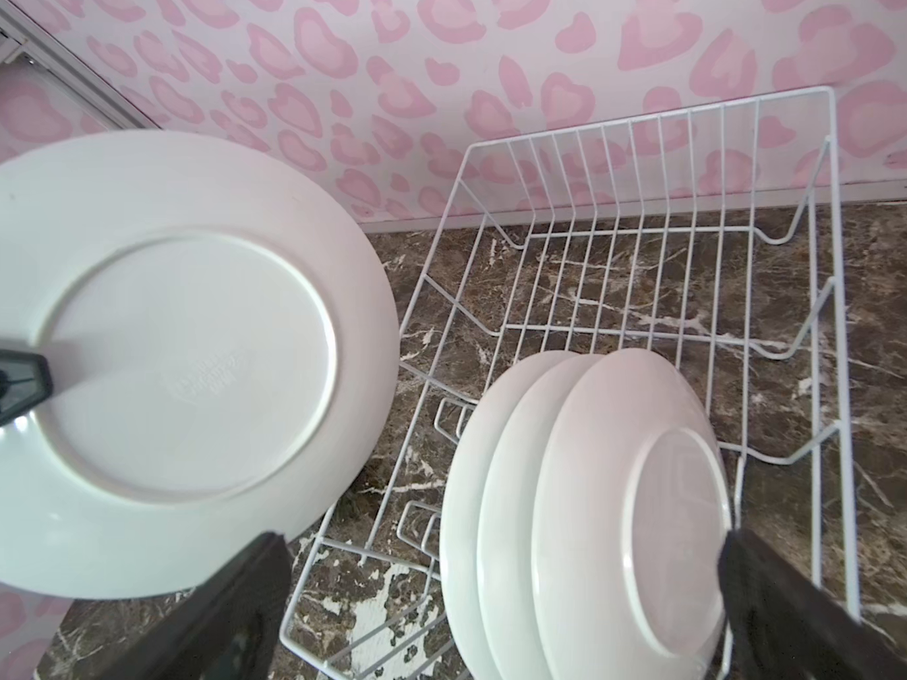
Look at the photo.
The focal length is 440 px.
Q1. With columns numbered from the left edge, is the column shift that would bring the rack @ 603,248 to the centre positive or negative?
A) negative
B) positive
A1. A) negative

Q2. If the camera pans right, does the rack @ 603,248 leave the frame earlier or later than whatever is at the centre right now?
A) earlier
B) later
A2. B) later

